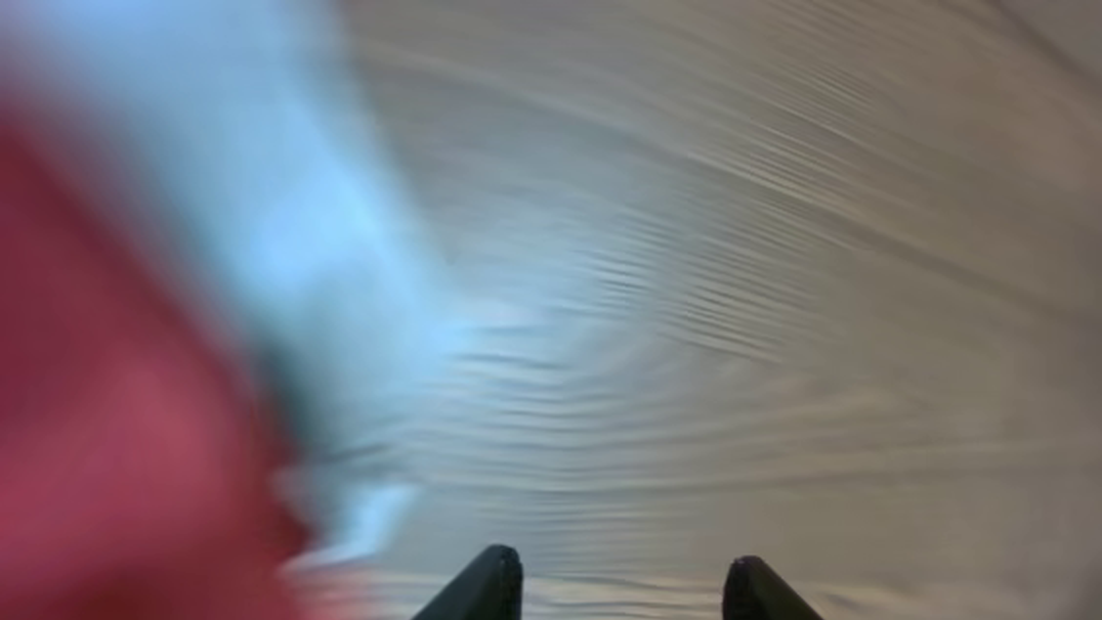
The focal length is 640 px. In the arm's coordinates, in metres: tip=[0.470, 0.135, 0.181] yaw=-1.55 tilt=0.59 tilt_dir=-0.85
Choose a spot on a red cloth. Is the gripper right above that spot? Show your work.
Red cloth: at (153, 615)
Spot straight below the gripper: (419, 397)
Error right in the picture ≈ -0.095 m
Error up in the picture ≈ -0.074 m
Picture right, in the arm's axes = (cos(yaw), sin(yaw)) = (cos(-1.55), sin(-1.55)) = (0.021, -1.000)
Picture up, in the arm's axes = (-sin(yaw), cos(yaw)) = (1.000, 0.021)
Move = error right × picture right + error up × picture up = -0.095 × (0.021, -1.000) + (-0.074) × (1.000, 0.021) = (-0.076, 0.093) m
New position = tip + move = (0.470, 0.135) + (-0.076, 0.093) = (0.394, 0.228) m
Distance to move = √((-0.076)² + 0.093²) = 0.120 m
Lined up (within 0.02 m)? 0.120 ≥ 0.02, so no
